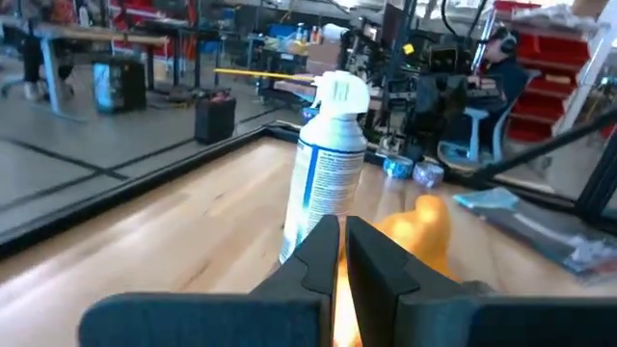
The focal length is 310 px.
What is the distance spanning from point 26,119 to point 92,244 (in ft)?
11.675

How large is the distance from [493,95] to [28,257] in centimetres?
66.5

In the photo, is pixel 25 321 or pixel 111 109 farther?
pixel 111 109

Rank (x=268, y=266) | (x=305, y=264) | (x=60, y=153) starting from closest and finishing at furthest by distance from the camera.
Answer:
1. (x=305, y=264)
2. (x=268, y=266)
3. (x=60, y=153)

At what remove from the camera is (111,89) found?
10.431ft

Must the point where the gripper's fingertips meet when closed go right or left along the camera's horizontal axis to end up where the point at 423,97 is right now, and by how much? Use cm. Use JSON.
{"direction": "right", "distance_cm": 17.9}

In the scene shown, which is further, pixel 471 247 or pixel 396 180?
pixel 396 180

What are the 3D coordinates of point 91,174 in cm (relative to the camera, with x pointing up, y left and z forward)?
(0.5, 155.6, 219.2)

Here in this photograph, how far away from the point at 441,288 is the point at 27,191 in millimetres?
2544

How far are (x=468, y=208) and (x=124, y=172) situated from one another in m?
2.379

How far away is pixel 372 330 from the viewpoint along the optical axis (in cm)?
7.3

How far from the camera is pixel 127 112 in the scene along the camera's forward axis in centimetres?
346.3

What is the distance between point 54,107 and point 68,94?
1.178ft

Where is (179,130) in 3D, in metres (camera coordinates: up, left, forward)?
(0.467, 1.352, 3.218)

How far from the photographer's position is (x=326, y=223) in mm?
95

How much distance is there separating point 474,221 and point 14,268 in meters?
0.663

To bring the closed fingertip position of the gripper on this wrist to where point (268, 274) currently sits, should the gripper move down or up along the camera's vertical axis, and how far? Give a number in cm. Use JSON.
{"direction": "down", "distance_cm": 9.8}

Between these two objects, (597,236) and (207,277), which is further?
(597,236)

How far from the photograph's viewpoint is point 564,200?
2.290ft

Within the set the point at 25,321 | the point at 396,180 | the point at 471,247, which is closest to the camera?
the point at 25,321

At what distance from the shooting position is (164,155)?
2.633 metres

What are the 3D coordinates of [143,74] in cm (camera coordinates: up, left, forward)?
(111.9, 185.3, 342.8)

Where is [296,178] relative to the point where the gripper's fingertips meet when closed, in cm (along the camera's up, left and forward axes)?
(1.6, 2.5, 22.8)

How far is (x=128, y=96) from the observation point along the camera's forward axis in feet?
11.014

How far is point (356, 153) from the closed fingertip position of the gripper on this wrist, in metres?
0.207

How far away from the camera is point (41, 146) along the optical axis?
2.424 meters

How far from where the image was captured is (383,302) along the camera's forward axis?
0.213ft
